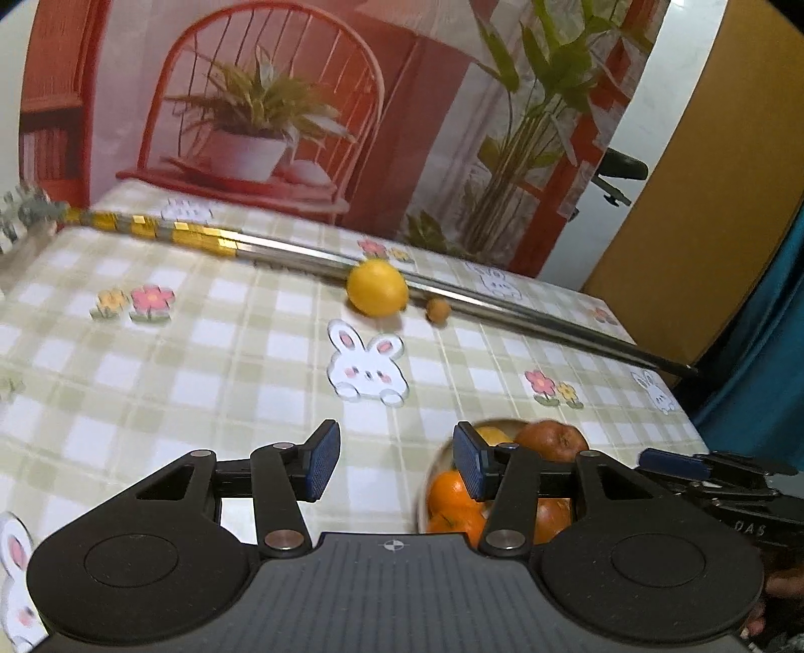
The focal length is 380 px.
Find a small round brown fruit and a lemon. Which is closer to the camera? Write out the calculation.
Small round brown fruit: pixel (557, 440), depth ≈ 24.8 cm
Lemon: pixel (375, 284), depth ≈ 35.0 cm
Depths: 24.8 < 35.0
Answer: small round brown fruit
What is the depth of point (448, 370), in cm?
35.8
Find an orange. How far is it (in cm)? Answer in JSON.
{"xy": [447, 493], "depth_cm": 21.3}
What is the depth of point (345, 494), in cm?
22.5
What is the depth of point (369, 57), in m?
0.491
